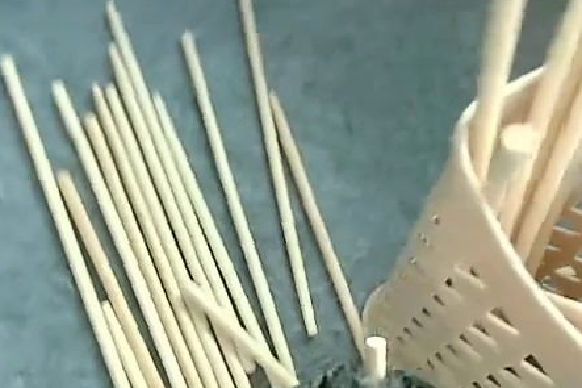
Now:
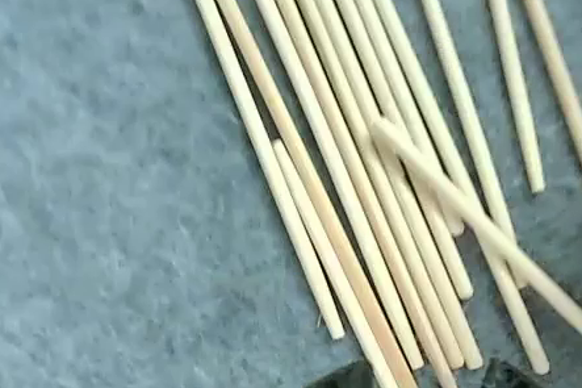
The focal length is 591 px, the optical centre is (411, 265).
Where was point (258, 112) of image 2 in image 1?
[90, 279]
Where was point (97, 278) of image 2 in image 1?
out of view
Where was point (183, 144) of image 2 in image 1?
[23, 307]
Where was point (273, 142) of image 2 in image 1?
[102, 303]
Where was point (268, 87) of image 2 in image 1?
[101, 260]
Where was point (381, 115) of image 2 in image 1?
[191, 280]
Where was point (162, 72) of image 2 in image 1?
[9, 253]
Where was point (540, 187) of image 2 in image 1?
[314, 332]
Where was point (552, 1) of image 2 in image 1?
[323, 199]
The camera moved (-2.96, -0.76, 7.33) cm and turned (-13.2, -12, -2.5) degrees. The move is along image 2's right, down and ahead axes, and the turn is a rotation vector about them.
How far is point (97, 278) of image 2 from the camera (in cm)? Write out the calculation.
Match in image 1: out of view, so can't triangulate
Depth by eye ≈ 19.3 cm
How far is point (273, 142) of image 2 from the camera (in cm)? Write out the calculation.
Match in image 1: (102, 303)
Lens distortion: small
Without the rotation = (102, 303) rotated by (13.2, 12, 2.5) degrees = (245, 158)
Shift in x = 245 − 273 = -28 px
Pixels from centre = 245 − 411 = -166 px
Depth = (focal length × move right − pixels from centre × move ahead) / shift = (591 × (-2.96) − (-166) × 7.33) / (-28) = (-1749.36 − (-1216.78)) / (-28) = -532.58 / (-28) = 19.0 cm
